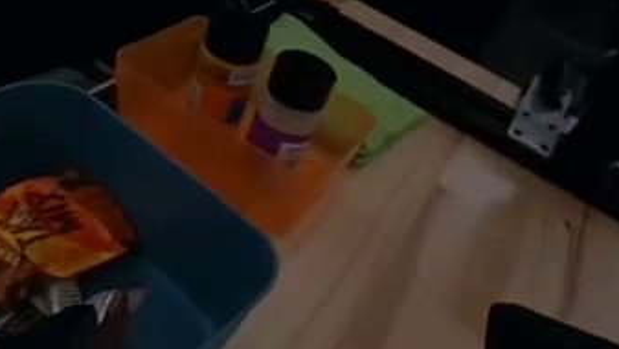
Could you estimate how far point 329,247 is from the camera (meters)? 0.467 metres
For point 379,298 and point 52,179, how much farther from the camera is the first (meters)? 0.087 metres
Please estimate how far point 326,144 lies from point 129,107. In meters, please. 0.176 metres
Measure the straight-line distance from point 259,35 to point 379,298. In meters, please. 0.214 metres
